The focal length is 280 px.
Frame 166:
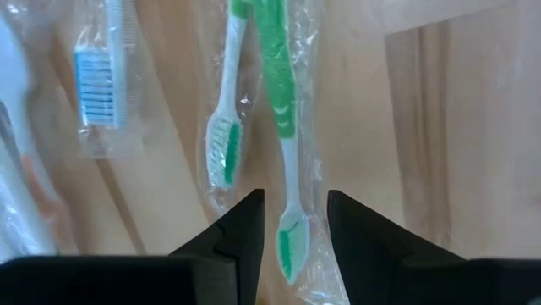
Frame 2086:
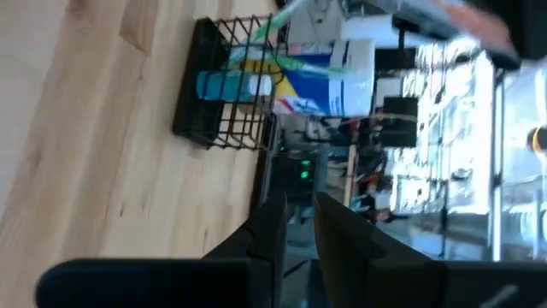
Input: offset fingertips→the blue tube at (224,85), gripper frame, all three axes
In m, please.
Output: 0.068 m to the left, then 0.017 m up, then 0.239 m forward
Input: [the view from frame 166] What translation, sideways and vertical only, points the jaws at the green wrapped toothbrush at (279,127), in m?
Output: 0.007 m to the left, then 0.026 m up
